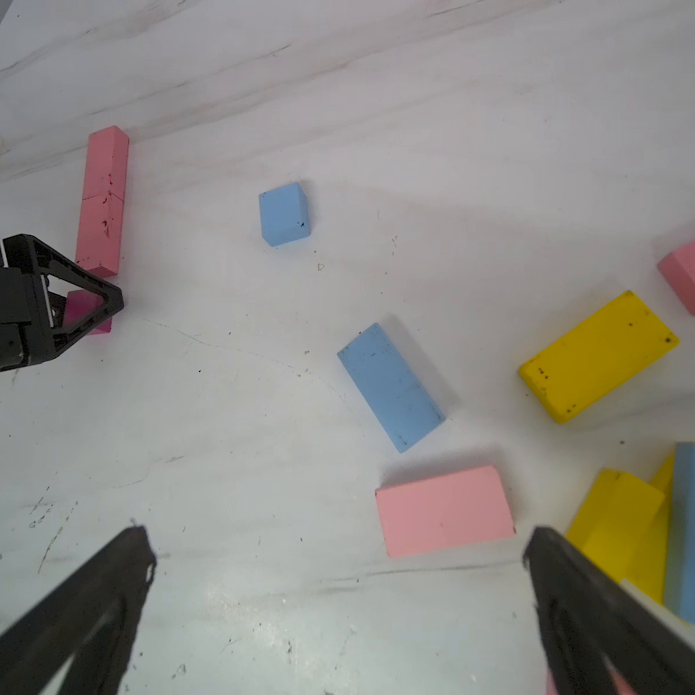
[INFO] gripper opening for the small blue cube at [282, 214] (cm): 3
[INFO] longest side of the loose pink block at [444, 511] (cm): 6
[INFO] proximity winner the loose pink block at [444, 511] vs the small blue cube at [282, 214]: loose pink block
